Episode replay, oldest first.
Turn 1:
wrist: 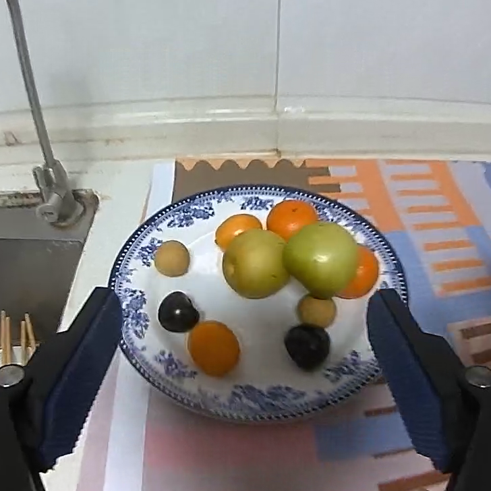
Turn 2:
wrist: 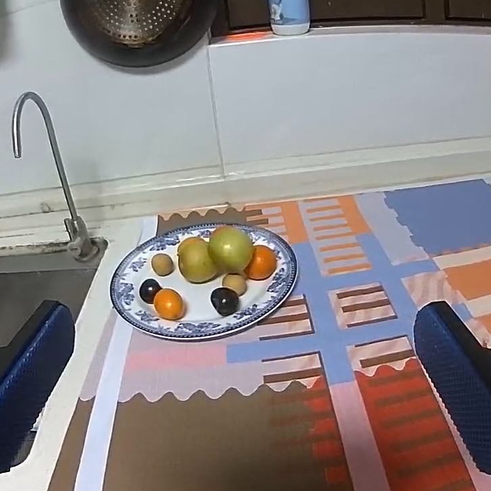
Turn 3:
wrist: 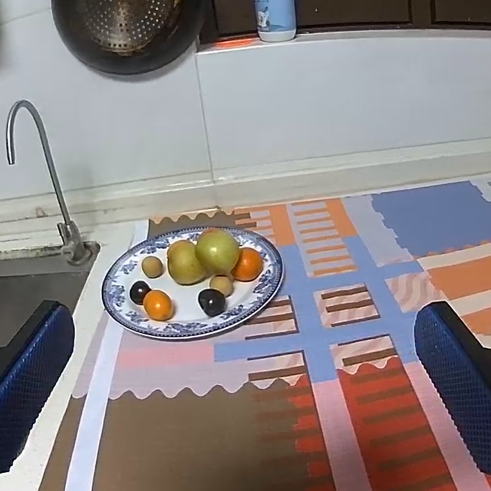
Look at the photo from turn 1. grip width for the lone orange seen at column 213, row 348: 3.5 centimeters.
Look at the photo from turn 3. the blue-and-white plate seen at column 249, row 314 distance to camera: 40.8 centimeters.
